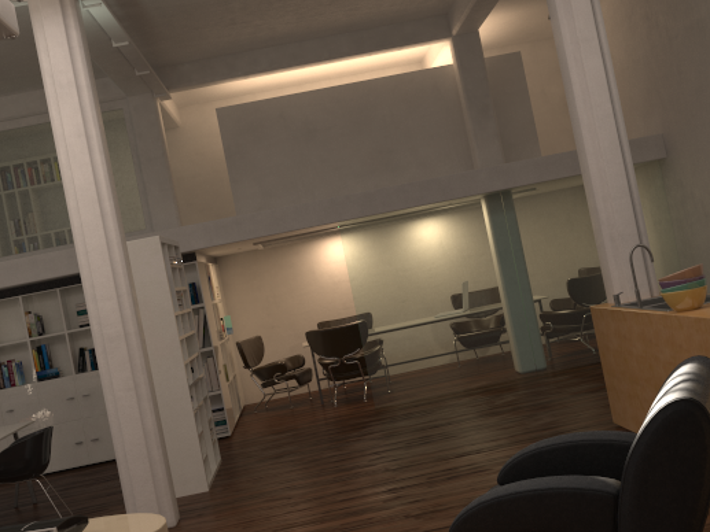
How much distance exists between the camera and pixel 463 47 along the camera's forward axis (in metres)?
17.6

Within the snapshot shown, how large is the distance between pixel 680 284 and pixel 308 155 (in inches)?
382

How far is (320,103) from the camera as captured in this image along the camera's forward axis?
18050 millimetres

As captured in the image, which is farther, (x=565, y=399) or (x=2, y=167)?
(x=2, y=167)

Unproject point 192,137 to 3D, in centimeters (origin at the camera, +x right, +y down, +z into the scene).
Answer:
(-284, -225, 2134)

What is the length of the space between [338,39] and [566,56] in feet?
22.1

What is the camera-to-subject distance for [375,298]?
55.8 ft

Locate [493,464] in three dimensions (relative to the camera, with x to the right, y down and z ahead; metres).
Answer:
(1.25, 1.78, 10.95)

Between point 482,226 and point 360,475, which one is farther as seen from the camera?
point 482,226

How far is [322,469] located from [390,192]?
515 centimetres

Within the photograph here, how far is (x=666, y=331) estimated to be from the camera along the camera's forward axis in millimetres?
9302

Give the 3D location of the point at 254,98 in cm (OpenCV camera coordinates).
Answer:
(-176, -296, 2140)

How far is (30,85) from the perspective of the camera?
16.9m

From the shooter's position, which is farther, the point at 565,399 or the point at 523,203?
the point at 523,203

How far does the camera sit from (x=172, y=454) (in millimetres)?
12682

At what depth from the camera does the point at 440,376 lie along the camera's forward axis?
55.9ft

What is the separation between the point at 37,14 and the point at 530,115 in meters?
9.04

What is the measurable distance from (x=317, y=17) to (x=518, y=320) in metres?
5.03

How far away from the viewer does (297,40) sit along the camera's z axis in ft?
56.9

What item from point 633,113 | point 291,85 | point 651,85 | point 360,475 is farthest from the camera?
point 291,85

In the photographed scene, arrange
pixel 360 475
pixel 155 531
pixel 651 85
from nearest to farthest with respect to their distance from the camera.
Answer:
pixel 155 531 → pixel 360 475 → pixel 651 85

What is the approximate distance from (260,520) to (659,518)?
5684 millimetres

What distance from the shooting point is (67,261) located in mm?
16429
